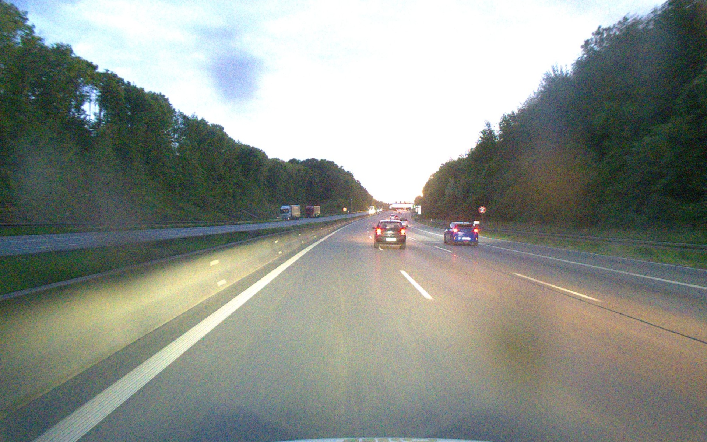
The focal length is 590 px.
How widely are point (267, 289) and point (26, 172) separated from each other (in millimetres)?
76647

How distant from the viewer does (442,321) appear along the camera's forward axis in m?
9.15

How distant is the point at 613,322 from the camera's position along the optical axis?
30.6ft

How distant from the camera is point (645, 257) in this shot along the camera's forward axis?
2640 centimetres

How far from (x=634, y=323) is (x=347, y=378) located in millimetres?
5566

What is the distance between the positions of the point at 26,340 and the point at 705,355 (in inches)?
285

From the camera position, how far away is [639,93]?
5483 centimetres

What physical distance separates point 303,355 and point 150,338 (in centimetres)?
207

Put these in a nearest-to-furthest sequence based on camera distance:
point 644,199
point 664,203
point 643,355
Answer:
point 643,355, point 664,203, point 644,199

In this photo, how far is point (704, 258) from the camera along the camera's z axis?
75.1 ft

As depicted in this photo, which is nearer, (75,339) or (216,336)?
(75,339)

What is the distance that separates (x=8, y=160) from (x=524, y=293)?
274ft

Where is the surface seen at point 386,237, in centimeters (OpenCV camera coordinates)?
(135, 92, 2928)

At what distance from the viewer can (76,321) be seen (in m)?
5.97

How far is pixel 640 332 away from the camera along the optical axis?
8.62 m

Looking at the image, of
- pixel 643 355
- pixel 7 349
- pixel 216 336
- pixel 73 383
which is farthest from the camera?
pixel 216 336

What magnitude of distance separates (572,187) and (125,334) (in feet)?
190

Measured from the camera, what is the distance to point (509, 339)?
784 centimetres

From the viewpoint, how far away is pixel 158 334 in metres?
7.70

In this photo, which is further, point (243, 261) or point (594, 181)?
point (594, 181)

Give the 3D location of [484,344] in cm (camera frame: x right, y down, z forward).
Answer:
(157, 152, 743)

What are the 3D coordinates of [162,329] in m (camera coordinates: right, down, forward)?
(-2.67, 1.45, 8.05)

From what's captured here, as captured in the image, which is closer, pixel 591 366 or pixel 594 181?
pixel 591 366
